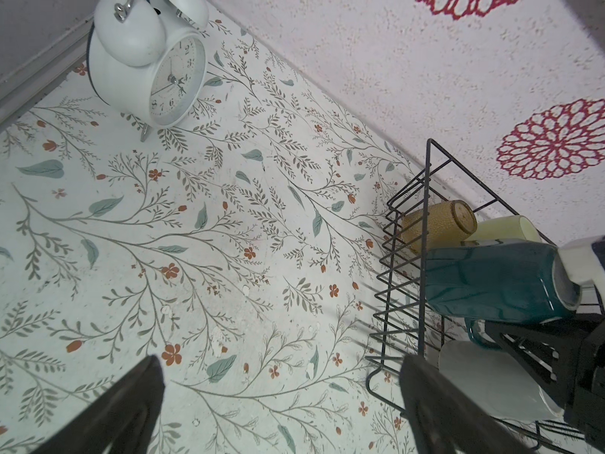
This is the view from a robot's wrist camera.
Looking at this photo, what's the depth of the desk near (179, 255)? A rough figure will do. Write numbers in words.
Answer: Twenty-six centimetres
Report the depth value at pixel (298, 227). A rough figure will do. Write numbers in words.
Answer: Thirty-five centimetres
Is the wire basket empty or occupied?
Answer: Occupied
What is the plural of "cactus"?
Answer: The plural of "cactus" is "cacti" or "cactuses".
Is the camera closer to pixel (254, 334) than to pixel (102, 397)? (yes/no)
Answer: No
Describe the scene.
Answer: A surface with a floral pattern of leaves and small reddish flowers fills most of the view. A white clock stands at the top left, and a black wire rack holding several cups is on the right. A pale area with red lacy round designs lies beyond them.
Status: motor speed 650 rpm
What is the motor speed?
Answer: The motor speed is 650 rpm.
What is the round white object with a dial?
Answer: It is an alarm clock.
Depth to the teal mug near (494, 283), please. A rough figure will do. Write numbers in words.
Answer: Twenty-six centimetres
